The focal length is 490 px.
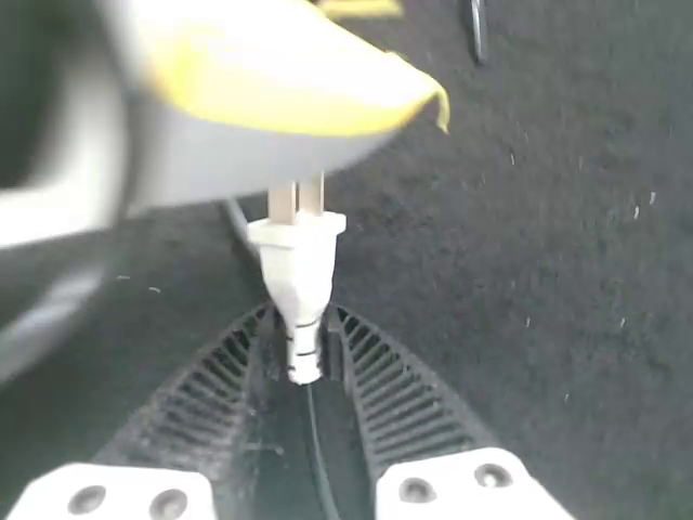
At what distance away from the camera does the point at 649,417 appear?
17.6 centimetres

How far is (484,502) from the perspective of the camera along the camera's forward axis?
0.237 feet

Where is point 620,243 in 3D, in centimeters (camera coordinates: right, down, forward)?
(10.8, -0.4, 19.0)

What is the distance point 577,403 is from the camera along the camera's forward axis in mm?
173

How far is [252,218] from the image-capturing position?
17.3 cm

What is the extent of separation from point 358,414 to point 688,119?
203 millimetres

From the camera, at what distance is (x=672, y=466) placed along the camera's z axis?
0.172 meters

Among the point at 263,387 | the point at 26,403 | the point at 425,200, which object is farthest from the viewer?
the point at 425,200

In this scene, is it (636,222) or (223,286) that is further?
(636,222)

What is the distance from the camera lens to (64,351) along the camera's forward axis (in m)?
0.155

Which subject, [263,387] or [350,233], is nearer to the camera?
[263,387]

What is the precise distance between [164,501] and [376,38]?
0.578 feet

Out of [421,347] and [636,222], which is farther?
[636,222]

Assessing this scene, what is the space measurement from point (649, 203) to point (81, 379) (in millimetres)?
215

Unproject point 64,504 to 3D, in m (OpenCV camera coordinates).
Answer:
(-0.039, 0.036, 0.070)

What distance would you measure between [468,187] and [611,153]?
0.063 meters

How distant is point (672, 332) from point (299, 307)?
0.491ft

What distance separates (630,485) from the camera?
0.169m

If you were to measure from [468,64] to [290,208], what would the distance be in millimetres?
126

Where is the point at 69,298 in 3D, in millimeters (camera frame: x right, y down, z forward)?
(-87, 15, 159)

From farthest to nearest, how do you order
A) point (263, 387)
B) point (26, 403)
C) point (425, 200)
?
point (425, 200)
point (26, 403)
point (263, 387)

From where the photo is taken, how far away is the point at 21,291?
6.18 inches

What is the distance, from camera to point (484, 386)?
170mm
